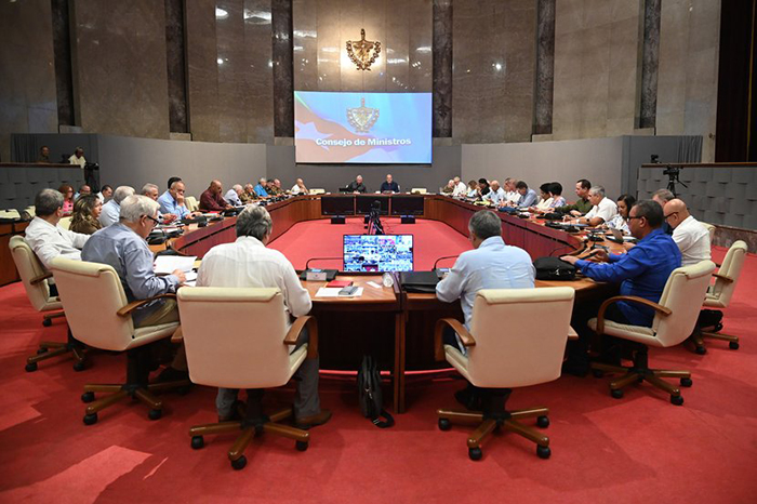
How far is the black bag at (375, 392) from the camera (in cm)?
285.1
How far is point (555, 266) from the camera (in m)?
3.383
